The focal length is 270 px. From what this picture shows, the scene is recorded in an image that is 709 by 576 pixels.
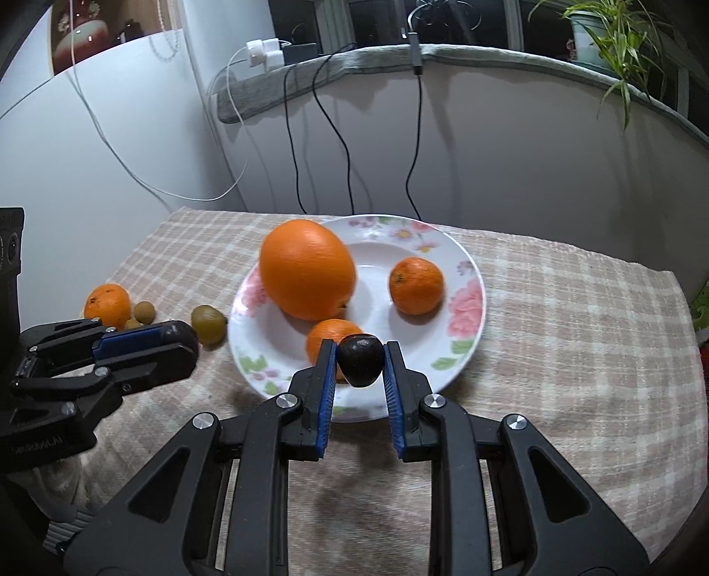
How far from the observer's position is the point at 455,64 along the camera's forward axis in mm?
267

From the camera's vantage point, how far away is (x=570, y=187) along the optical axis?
12.28 inches

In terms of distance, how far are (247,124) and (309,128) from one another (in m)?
0.149

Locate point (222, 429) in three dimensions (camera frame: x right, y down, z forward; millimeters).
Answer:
(-41, 46, 67)

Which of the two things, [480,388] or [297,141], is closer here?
[480,388]

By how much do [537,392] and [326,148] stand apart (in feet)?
1.540

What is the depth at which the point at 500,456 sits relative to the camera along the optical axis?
0.196 ft

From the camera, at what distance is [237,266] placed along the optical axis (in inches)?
10.98

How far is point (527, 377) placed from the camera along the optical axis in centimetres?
14.5

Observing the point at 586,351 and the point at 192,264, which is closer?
the point at 586,351

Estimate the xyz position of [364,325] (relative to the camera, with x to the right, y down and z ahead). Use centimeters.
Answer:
(0.5, 3.3, 19.4)

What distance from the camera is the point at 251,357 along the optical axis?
0.160m

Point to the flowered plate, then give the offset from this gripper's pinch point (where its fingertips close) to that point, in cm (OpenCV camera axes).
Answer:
(465,310), offset (6.8, -1.7, 3.2)

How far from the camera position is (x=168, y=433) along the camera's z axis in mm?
146

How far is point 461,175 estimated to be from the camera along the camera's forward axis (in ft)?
1.281

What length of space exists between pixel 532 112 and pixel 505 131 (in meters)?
0.054

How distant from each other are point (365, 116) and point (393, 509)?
18.47 inches

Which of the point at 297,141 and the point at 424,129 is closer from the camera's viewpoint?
the point at 424,129
